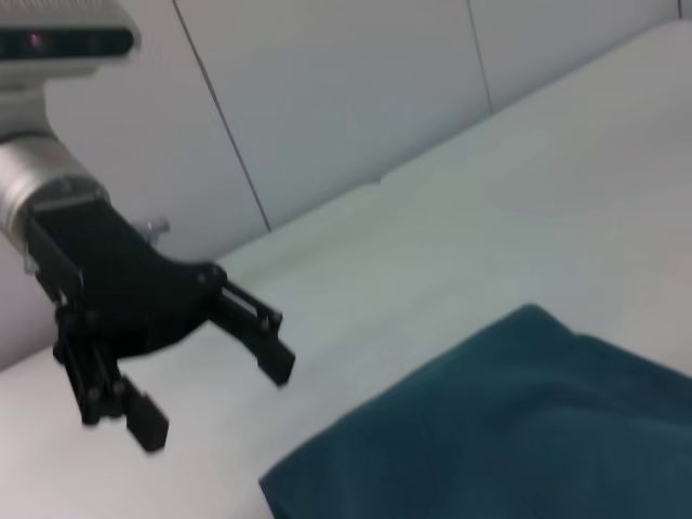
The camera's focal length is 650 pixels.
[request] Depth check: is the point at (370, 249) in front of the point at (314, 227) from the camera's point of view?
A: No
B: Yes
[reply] B: Yes
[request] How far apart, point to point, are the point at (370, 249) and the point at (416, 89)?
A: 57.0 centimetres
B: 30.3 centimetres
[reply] B: 30.3 centimetres
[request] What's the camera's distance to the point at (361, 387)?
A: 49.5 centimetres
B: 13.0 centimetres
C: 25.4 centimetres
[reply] A: 49.5 centimetres
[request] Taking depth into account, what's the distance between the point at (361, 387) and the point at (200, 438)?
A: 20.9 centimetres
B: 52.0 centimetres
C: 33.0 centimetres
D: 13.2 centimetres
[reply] D: 13.2 centimetres
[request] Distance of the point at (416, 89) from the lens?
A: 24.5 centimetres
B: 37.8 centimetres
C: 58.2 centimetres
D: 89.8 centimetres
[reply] D: 89.8 centimetres
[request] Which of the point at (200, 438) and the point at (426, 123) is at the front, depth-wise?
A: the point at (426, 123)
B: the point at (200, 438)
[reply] B: the point at (200, 438)
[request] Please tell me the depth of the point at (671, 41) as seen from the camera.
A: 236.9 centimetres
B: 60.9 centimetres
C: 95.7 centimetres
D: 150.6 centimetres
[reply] C: 95.7 centimetres
